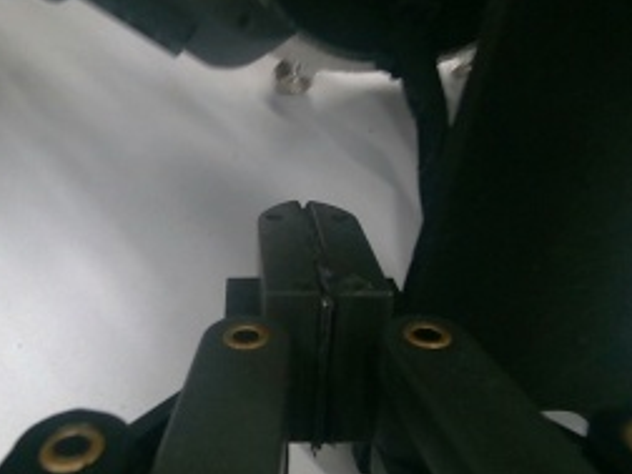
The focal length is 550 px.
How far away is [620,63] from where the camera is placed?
10.1cm

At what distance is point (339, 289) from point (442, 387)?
0.81 inches

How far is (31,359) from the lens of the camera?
0.12 metres

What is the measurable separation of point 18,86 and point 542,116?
146 mm

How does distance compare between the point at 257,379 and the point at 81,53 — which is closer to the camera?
the point at 257,379

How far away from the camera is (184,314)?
12.7cm

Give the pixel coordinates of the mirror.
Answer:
(590, 164)

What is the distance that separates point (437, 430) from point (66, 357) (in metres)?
0.09

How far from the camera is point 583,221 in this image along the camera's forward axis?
0.363 feet

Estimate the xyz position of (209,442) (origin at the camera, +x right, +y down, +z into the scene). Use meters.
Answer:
(-0.011, 0.020, 0.053)

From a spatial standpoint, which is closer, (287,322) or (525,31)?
(287,322)

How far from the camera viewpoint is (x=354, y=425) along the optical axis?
83mm

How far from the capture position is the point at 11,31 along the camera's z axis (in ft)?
0.56

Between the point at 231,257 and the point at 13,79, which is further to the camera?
the point at 13,79

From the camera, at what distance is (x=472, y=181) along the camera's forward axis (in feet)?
0.35

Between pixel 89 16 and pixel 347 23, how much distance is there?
0.10 meters

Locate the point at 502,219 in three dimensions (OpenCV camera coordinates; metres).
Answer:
(0.036, -0.004, 0.109)

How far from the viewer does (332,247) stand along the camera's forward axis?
9.0cm
